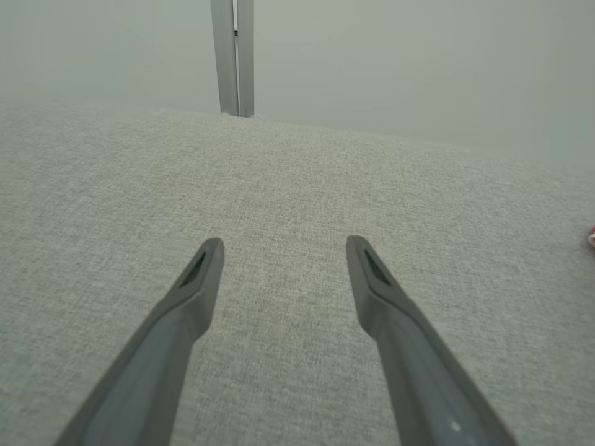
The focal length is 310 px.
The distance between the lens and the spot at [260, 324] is 5 in.
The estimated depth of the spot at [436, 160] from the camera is 10 in.
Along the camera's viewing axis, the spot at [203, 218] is 7 in out.
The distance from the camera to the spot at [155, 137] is 10 in.
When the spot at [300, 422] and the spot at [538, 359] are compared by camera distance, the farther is the spot at [538, 359].
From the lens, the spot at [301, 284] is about 6 in away.
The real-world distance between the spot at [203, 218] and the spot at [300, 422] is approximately 4 in.
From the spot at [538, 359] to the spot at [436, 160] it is 7 in.
